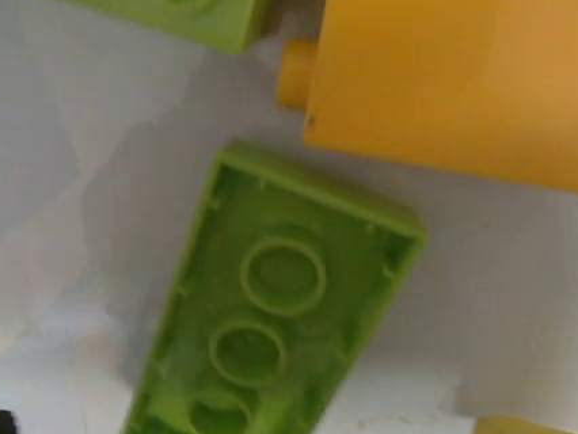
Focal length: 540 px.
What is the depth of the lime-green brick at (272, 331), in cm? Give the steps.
Actual size ≈ 3.1 cm
Edges: (172, 291), (352, 363)
Apparent size = √((352 - 172)² + (363 - 291)²) = 194 px
Depth = focal length · actual size / apparent size = 540 · 3.1 / 194 = 8.6 cm
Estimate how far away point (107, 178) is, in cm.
9.3
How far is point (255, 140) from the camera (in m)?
0.085
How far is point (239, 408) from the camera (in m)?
0.100
